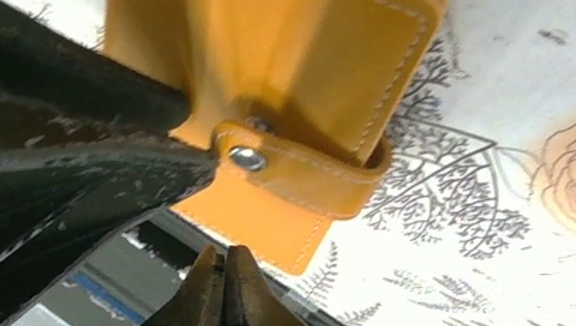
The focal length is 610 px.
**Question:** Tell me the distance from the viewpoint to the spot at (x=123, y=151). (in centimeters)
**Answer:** 11.8 cm

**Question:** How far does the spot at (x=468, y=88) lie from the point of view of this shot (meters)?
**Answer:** 0.139 m

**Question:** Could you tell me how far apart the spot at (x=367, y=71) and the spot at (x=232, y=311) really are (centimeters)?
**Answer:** 5.5 cm

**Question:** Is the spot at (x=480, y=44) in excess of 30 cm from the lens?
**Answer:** no

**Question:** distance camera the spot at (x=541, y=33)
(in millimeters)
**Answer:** 124 mm

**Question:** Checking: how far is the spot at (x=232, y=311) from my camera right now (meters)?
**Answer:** 0.103 m

